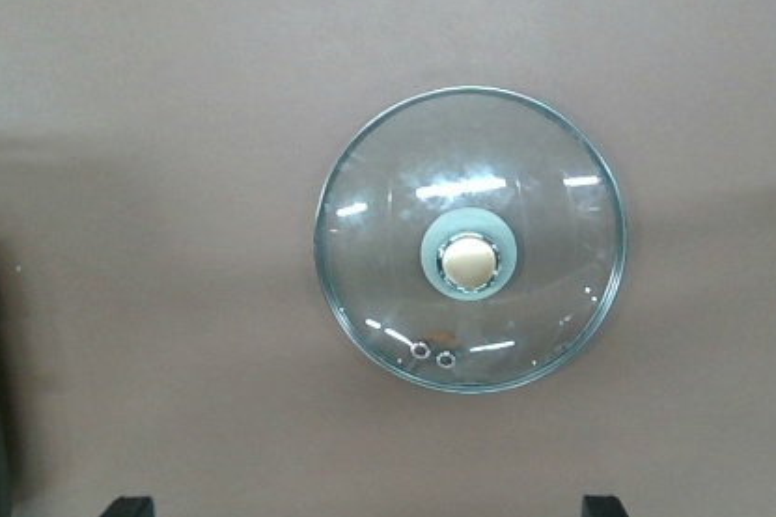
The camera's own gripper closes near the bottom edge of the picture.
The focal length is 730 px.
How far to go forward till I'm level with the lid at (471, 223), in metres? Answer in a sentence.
In the gripper's forward direction, the gap from the tips to the lid at (471, 223) measures 0.371 metres.

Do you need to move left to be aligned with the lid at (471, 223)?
No

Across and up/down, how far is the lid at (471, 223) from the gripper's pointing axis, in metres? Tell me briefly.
It's 0.050 metres to the right and 0.042 metres up.

